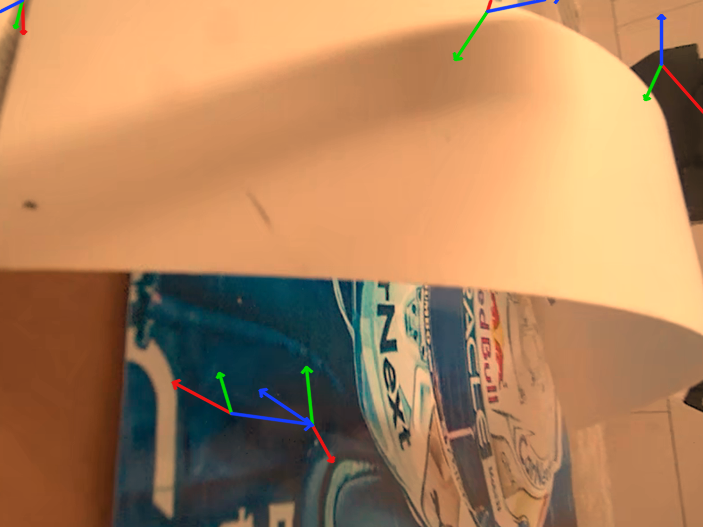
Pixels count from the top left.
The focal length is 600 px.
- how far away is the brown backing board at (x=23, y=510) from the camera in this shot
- 7.5 centimetres
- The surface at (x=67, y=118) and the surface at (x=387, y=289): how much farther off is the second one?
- 9.1 centimetres
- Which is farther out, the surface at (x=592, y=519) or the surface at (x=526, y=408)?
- The surface at (x=592, y=519)
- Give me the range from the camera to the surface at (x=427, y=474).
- 17.2 centimetres
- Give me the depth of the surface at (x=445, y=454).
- 18.5 centimetres
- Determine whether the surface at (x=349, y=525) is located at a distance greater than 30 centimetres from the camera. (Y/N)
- N
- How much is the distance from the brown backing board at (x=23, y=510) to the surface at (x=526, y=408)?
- 23.0 centimetres
